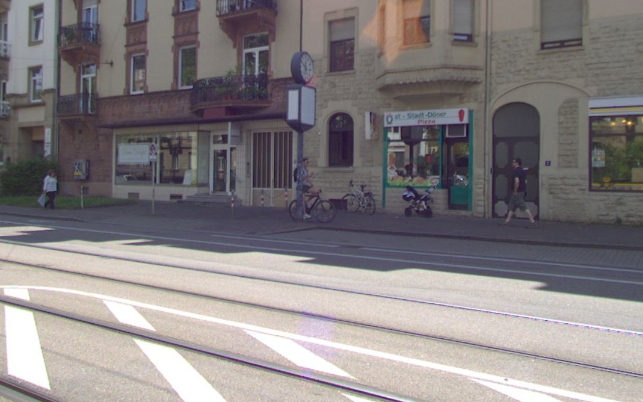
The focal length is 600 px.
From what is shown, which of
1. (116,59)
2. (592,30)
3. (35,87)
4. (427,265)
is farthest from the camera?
(35,87)

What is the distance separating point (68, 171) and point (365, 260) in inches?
980

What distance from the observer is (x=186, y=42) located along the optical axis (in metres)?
26.6

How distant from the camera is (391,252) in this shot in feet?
46.1

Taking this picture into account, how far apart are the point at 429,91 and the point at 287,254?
31.2 feet

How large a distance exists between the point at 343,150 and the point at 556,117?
9.49m

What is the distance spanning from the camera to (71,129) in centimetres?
3122

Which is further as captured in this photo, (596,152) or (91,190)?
(91,190)

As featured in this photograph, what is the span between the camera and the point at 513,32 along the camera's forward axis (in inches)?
742

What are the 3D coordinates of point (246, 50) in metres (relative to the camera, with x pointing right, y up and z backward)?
(-3.25, 6.35, -25.50)

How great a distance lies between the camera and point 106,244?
13.2 metres

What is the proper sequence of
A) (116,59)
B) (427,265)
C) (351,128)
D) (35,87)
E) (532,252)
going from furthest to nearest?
(35,87) > (116,59) > (351,128) > (532,252) > (427,265)

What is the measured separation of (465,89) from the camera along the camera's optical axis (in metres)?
19.6

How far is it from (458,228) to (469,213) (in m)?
2.85

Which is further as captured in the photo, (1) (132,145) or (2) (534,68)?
(1) (132,145)

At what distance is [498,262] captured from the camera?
12336mm

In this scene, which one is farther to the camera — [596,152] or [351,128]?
[351,128]

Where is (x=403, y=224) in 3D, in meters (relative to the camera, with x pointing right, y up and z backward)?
(2.45, -0.67, -18.31)

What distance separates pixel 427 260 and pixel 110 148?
72.6ft

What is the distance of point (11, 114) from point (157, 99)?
12391 millimetres

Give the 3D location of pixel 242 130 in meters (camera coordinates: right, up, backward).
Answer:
(-3.32, 2.87, -24.84)

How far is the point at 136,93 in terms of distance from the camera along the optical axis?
3033cm

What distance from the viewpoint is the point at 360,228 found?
17510mm
